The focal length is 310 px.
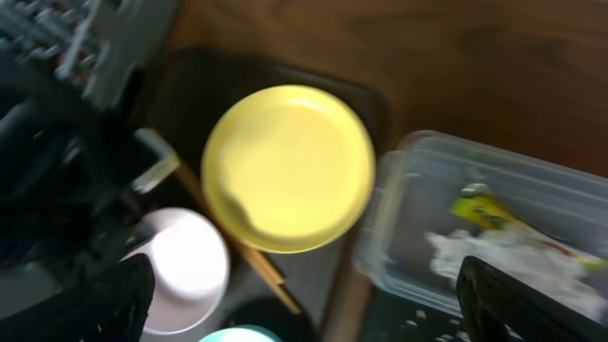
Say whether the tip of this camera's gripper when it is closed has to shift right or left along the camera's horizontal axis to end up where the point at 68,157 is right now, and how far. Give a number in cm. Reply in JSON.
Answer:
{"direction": "left", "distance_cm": 13.4}

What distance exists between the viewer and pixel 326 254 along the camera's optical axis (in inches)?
13.33

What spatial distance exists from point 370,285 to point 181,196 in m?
0.236

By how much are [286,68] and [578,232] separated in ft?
1.198

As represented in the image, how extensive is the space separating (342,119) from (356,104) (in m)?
0.029

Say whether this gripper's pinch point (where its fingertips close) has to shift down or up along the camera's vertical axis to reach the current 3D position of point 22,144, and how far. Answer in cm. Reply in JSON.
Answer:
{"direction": "up", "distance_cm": 4.7}

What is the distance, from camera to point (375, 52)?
37.8 cm

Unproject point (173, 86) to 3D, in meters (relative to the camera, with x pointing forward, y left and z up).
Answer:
(0.387, 0.161, 0.104)

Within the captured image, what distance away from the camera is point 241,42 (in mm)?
392

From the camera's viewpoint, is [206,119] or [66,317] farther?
[206,119]

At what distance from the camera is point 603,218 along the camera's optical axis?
301mm

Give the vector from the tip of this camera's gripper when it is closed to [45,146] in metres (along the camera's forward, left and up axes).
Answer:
(0.065, 0.134, 0.047)

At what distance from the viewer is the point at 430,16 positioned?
38.1 centimetres

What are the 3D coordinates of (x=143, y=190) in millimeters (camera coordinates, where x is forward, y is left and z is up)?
(254, 130, -17)

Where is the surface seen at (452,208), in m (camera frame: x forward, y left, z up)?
(0.331, -0.163, -0.042)

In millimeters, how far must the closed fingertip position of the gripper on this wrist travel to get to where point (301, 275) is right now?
255

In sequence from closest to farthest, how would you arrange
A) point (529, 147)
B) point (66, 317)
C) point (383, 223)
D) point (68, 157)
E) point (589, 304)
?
point (66, 317)
point (68, 157)
point (383, 223)
point (589, 304)
point (529, 147)

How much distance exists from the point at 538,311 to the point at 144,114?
1.352 ft

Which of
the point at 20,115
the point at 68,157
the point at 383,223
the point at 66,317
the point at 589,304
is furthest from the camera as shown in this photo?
the point at 589,304

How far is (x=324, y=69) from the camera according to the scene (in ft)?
1.240

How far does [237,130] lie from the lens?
0.363 metres

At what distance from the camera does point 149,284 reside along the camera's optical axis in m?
0.094

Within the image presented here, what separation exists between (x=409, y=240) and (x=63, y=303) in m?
0.318

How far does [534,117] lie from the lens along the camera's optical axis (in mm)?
351

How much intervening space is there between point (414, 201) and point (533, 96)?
0.625ft

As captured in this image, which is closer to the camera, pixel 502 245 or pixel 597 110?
pixel 502 245

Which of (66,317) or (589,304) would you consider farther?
(589,304)
